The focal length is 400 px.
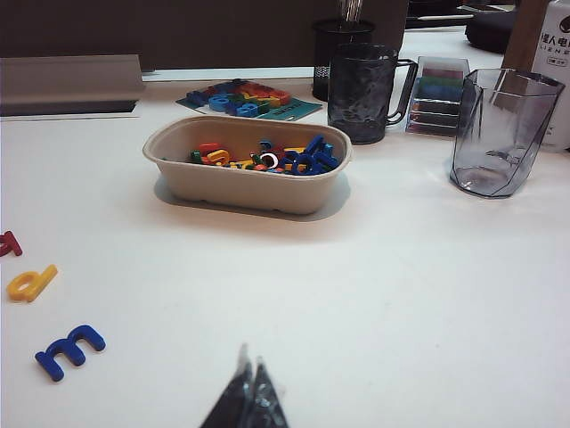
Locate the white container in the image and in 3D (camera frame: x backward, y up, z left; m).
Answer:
(552,53), at (-0.415, 0.162, -0.269)

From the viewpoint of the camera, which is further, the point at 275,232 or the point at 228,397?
the point at 275,232

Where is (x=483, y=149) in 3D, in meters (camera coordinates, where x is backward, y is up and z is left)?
(-0.365, 0.057, -0.173)

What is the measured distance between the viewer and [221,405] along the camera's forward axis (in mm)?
211

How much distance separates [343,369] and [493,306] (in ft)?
0.39

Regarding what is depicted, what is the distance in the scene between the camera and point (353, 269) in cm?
30.6

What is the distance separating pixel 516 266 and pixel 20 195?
0.44m

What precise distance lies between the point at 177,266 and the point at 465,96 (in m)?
0.29

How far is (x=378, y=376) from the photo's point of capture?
233 millimetres

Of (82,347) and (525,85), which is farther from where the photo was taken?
(525,85)

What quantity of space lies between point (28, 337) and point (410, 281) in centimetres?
25.7

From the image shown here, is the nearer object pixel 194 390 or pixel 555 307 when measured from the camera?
pixel 194 390

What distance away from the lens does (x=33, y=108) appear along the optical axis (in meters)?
0.58

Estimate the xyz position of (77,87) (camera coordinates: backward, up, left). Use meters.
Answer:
(-0.619, 0.190, 0.324)

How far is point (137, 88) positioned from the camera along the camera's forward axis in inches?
24.75

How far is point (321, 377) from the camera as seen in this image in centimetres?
23.3

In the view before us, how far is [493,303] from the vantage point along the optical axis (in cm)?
27.9

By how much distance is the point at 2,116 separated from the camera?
1.820 ft
